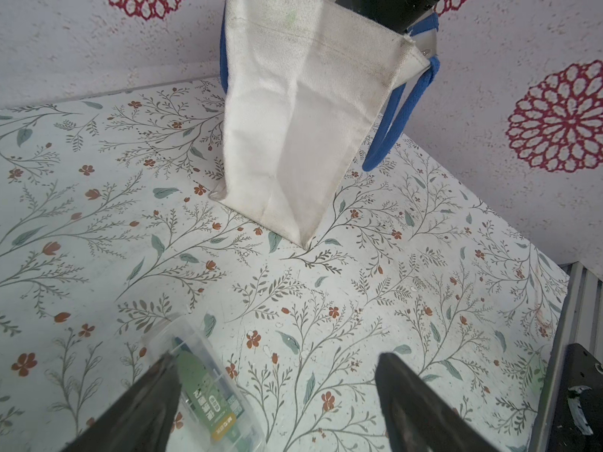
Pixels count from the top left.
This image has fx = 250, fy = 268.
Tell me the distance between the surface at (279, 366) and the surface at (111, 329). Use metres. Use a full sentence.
The distance of the surface at (279, 366) from the surface at (111, 329) is about 0.166 m.
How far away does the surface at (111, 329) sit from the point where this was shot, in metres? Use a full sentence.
The camera depth at the surface at (111, 329) is 0.232 m.
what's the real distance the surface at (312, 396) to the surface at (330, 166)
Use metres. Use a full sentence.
The distance separating the surface at (312, 396) and the surface at (330, 166) is roughly 0.217 m.
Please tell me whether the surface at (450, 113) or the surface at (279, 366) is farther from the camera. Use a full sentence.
Between the surface at (450, 113) and the surface at (279, 366), the one lying at greater depth is the surface at (450, 113).
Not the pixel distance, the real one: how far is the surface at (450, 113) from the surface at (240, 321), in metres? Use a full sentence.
The distance of the surface at (450, 113) from the surface at (240, 321) is about 0.613 m.
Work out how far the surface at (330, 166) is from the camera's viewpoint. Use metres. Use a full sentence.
The distance between the camera and the surface at (330, 166) comes out to 0.254 m.
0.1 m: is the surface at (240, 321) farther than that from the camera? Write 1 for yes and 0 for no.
1
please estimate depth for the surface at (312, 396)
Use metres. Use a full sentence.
The distance between the lens and the surface at (312, 396) is 0.259 m.
